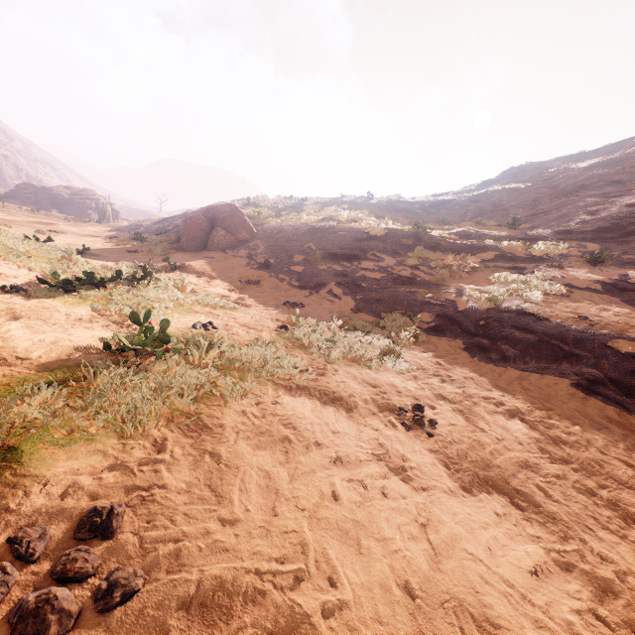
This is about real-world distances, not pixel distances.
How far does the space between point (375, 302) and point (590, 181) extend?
19.9 m

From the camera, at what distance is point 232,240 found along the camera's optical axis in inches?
617

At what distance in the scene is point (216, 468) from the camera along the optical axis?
7.23ft

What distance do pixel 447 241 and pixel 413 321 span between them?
21.6ft

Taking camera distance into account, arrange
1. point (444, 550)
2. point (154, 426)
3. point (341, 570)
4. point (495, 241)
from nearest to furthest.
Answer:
point (341, 570)
point (444, 550)
point (154, 426)
point (495, 241)

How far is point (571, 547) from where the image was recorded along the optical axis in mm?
2182

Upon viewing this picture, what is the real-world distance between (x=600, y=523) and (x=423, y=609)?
201 centimetres

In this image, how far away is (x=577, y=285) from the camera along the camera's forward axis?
842 centimetres

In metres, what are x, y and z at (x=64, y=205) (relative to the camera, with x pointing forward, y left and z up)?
(50.62, 40.26, 17.80)

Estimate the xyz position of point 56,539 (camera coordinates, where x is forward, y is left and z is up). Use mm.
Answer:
(1496, 1232, -1045)

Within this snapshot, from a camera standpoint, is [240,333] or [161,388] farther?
[240,333]

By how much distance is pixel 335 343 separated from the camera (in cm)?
566

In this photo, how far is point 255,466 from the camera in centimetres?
228

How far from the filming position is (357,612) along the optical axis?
1.47 m

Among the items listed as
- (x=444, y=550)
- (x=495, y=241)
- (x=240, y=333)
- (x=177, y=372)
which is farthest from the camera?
(x=495, y=241)

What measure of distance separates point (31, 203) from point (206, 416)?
65.6 m

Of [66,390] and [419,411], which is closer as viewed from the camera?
[66,390]

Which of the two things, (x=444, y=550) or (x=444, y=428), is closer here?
(x=444, y=550)

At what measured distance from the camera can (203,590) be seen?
4.60ft

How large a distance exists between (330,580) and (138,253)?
49.9ft

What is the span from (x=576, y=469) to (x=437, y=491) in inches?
74.1

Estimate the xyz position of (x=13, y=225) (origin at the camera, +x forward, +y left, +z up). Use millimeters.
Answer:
(15375, 14726, 4444)

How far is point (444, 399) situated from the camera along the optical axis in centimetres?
439
